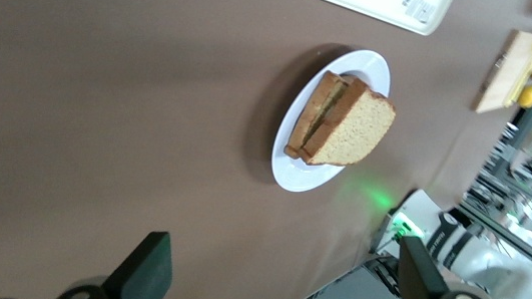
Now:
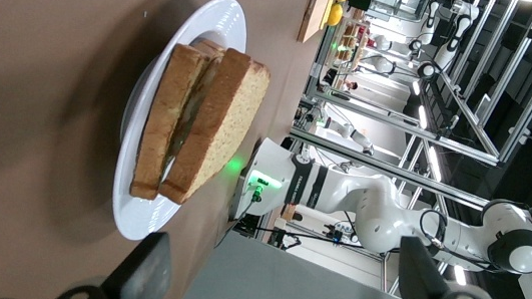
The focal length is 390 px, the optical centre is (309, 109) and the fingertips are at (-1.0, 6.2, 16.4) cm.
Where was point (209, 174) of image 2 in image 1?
[333, 158]
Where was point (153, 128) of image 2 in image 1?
[305, 116]
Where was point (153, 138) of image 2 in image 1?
[303, 121]
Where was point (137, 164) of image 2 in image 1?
[291, 134]
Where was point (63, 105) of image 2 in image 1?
[263, 91]
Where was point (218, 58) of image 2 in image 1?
[350, 83]
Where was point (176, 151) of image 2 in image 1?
[313, 132]
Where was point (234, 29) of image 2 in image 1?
[378, 74]
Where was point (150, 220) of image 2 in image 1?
[292, 176]
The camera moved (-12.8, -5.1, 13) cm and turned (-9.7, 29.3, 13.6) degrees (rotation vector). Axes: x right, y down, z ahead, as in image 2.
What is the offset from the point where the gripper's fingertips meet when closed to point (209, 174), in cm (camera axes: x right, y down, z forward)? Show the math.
Match in image 1: (333, 158)
Lens distortion: small
Corrected for the turn = (333, 158) rotated by (9.7, -29.3, -13.6) degrees = (127, 110)
Disparity in x = 127 - 209 = -82 px
Pixels from centre = 127 - 309 = -182 px
Depth = (focal length · move right - pixels from centre · move ahead) / disparity = (390 · (-12.8) - (-182) · 13) / (-82) = (-4992 - (-2366)) / (-82) = -2626 / (-82) = 32.0 cm
Right of the camera = (x - centre x) · depth / focal length = (209 - 309) · 32.0 / 390 = -8.2 cm
Down from the camera = (y - centre y) · depth / focal length = (174 - 109) · 32.0 / 390 = 5.3 cm
Offset = (right, down, depth) - fingertips = (-8.2, 5.3, 32.0) - (-1.0, 6.2, 16.4) = (-7.2, -0.9, 15.6) cm
Between the fingers? no
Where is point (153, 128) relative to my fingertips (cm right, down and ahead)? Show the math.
Match in image 1: (305, 116)
Lens distortion: small
Corrected for the turn = (305, 116) rotated by (9.7, -29.3, -13.6) degrees = (78, 72)
Disparity in x = 78 - 153 = -75 px
Pixels from centre = 78 - 309 = -231 px
Depth = (focal length · move right - pixels from centre · move ahead) / disparity = (390 · (-12.8) - (-231) · 13) / (-75) = (-4992 - (-3003)) / (-75) = -1989 / (-75) = 26.5 cm
Right of the camera = (x - centre x) · depth / focal length = (153 - 309) · 26.5 / 390 = -10.6 cm
Down from the camera = (y - centre y) · depth / focal length = (128 - 109) · 26.5 / 390 = 1.3 cm
Offset = (right, down, depth) - fingertips = (-10.6, 1.3, 26.5) - (-1.0, 6.2, 16.4) = (-9.6, -4.9, 10.1) cm
Between the fingers? no
